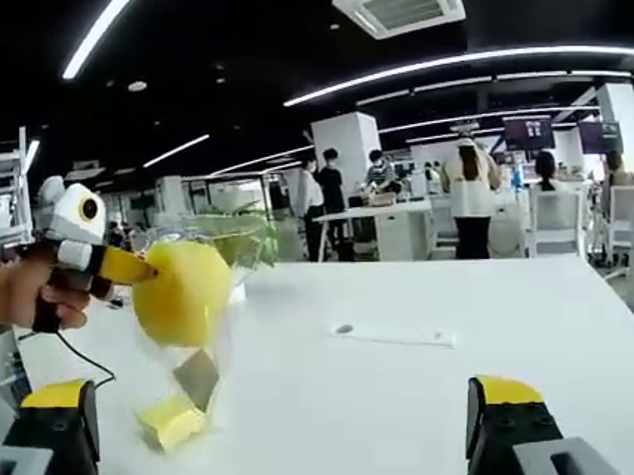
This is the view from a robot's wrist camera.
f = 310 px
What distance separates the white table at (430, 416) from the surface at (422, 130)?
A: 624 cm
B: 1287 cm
A: 624 cm
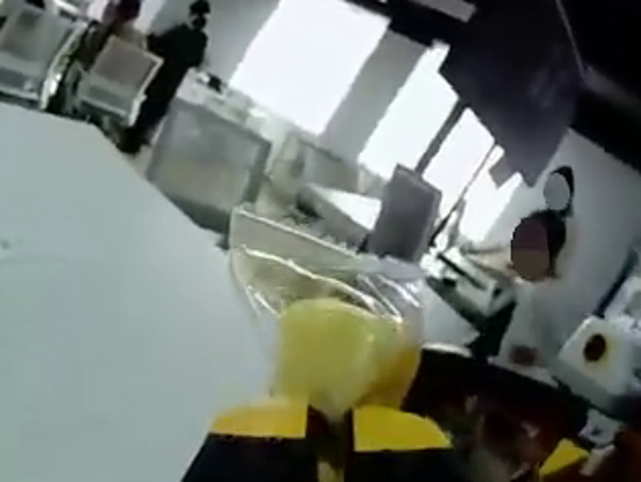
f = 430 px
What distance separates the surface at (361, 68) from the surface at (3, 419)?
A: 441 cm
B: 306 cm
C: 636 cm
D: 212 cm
A: 441 cm
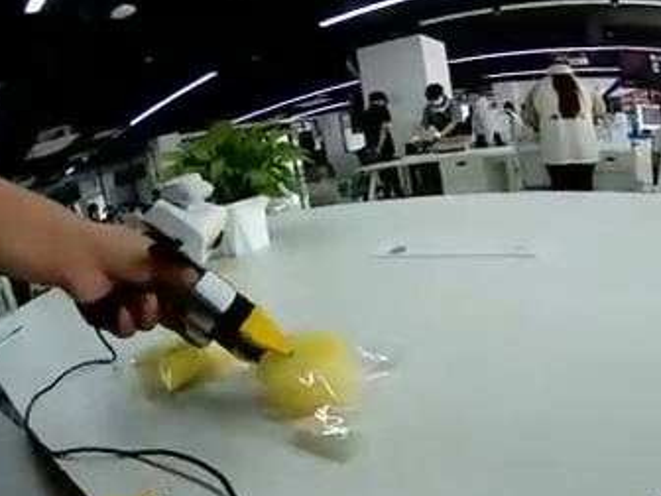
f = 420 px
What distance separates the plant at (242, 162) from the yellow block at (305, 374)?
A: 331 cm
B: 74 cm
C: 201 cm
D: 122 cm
B: 74 cm
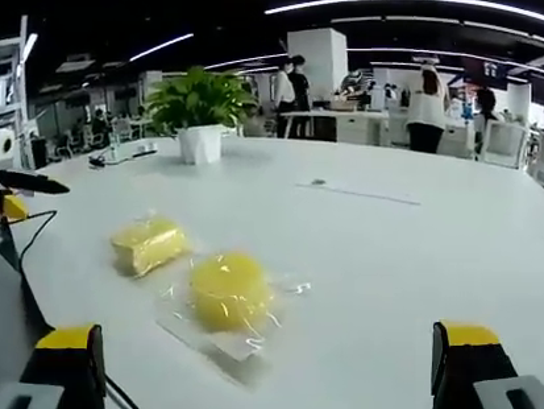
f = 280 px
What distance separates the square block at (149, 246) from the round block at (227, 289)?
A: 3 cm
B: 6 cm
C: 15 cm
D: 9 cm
C: 15 cm
